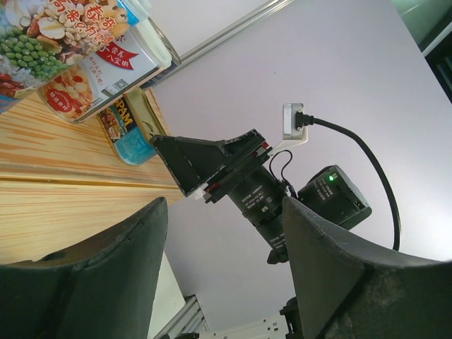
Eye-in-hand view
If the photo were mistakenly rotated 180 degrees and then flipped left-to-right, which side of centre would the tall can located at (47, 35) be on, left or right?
Left.
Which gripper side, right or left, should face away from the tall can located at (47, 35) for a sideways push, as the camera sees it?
Right.
